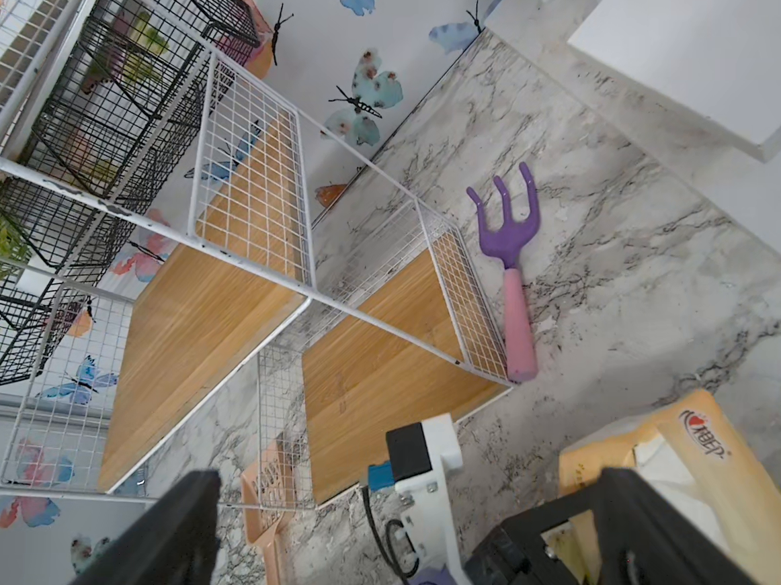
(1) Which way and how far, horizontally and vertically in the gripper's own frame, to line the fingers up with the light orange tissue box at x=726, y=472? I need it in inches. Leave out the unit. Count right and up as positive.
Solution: +6.3, -4.1
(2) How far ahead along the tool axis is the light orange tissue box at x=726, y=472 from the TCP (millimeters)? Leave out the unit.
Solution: 90
